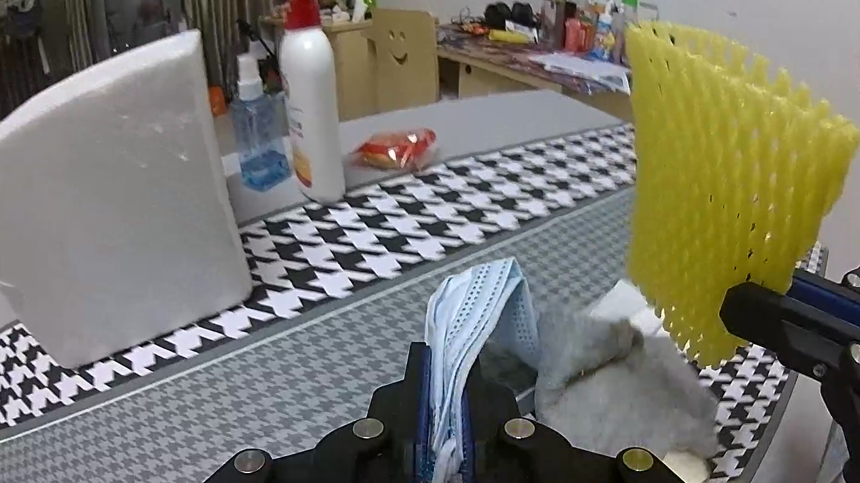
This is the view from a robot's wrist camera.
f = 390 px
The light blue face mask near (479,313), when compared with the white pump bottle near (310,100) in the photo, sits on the right.
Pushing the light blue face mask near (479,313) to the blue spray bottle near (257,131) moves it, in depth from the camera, farther
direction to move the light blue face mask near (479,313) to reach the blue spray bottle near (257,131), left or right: left
